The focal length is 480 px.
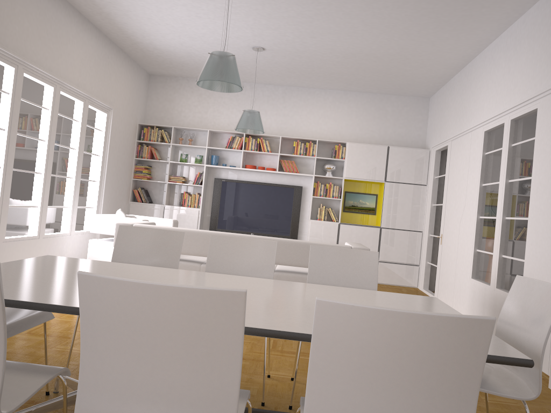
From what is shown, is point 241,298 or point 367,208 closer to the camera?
point 241,298

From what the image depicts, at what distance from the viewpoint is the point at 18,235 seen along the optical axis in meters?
5.54

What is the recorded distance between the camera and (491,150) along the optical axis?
5.79 meters

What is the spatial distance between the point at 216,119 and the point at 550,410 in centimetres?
729

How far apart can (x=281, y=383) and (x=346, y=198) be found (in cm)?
596

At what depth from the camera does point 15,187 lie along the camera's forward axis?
17.7 feet

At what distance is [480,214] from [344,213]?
10.5 feet

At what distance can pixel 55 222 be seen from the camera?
636cm

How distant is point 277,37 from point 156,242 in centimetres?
417

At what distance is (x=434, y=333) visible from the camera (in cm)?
124

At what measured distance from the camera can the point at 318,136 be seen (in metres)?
9.03

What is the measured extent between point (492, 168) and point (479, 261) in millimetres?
1149

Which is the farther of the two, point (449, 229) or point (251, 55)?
point (251, 55)

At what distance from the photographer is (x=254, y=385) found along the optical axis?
3.09 meters

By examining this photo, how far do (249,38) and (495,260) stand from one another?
4.29m

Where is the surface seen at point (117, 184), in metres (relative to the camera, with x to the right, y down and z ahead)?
(-2.71, -0.20, 8.19)

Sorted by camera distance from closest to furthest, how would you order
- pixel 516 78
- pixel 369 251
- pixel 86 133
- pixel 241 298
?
pixel 241 298 < pixel 369 251 < pixel 516 78 < pixel 86 133

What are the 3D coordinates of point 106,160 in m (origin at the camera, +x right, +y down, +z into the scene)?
(-2.69, -0.57, 7.59)

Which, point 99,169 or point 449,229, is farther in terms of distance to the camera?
point 99,169

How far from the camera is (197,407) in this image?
135 cm

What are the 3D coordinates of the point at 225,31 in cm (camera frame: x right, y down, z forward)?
(-68, -226, 655)

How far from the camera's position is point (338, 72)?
25.9ft

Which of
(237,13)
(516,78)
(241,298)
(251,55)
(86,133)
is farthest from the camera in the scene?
(251,55)
